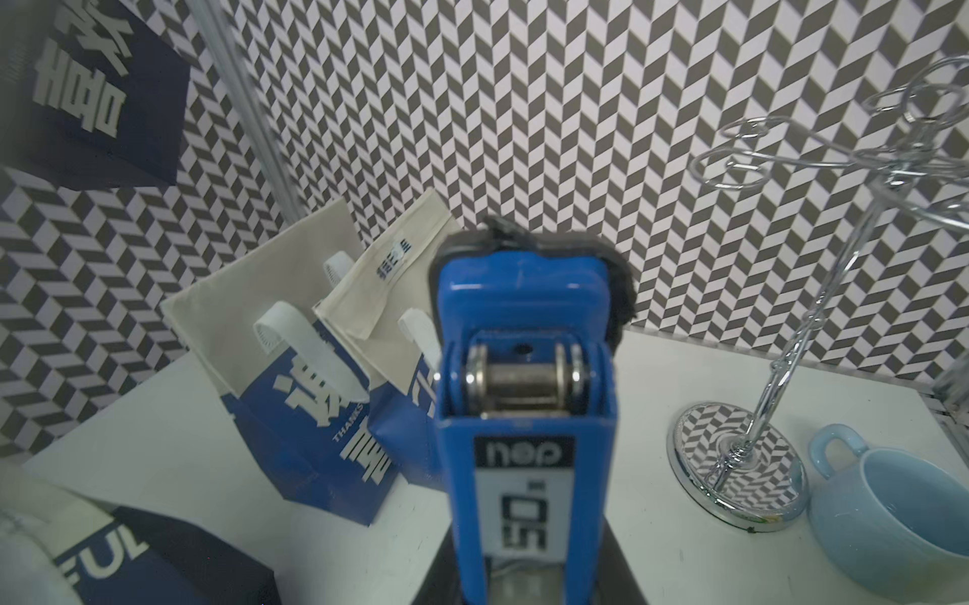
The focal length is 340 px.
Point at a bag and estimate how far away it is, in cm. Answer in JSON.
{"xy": [290, 387], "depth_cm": 28.4}
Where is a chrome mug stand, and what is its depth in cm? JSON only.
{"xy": [735, 463], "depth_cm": 38.4}
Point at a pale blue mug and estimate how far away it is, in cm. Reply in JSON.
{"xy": [883, 538], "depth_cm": 28.5}
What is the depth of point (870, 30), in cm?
32.4
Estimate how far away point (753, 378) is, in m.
0.515
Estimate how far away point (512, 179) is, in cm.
52.8
